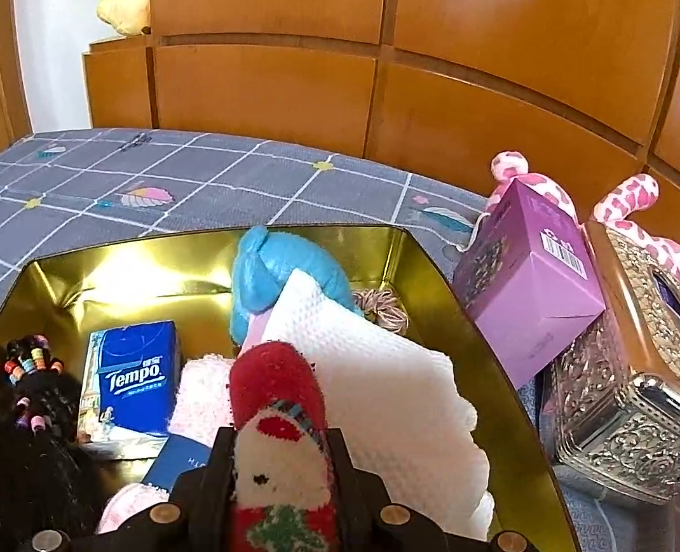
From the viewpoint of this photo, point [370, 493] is 0.08 meters away.
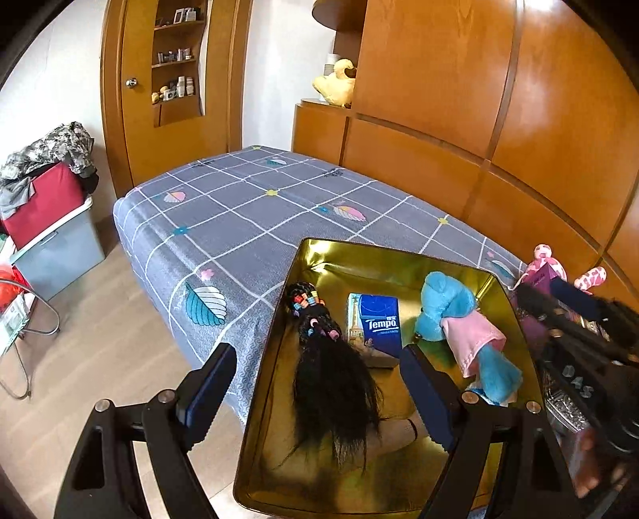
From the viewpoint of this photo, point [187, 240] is 0.34 meters away.
